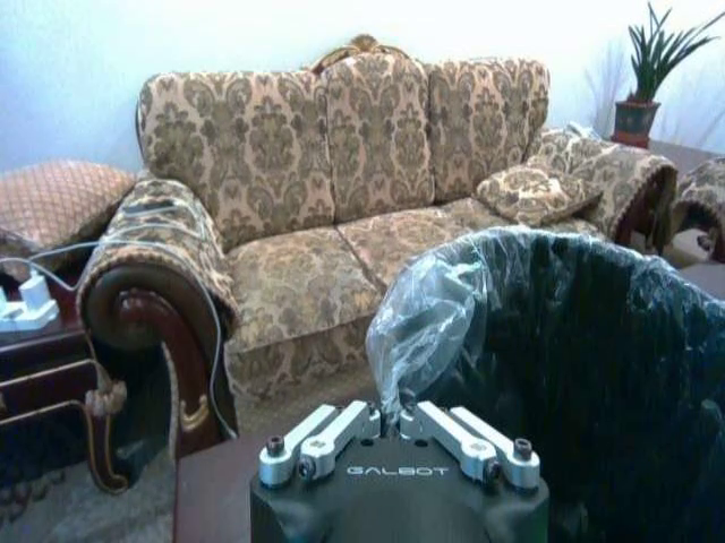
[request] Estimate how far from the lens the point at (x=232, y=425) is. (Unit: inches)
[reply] 46.0 inches.
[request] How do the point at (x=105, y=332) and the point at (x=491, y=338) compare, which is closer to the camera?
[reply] The point at (x=491, y=338).
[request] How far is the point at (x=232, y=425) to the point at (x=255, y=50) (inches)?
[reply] 50.1 inches.
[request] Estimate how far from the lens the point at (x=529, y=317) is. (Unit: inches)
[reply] 9.5 inches.
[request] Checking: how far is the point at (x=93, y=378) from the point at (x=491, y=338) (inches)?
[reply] 48.1 inches.
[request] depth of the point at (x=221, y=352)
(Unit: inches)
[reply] 43.4 inches.
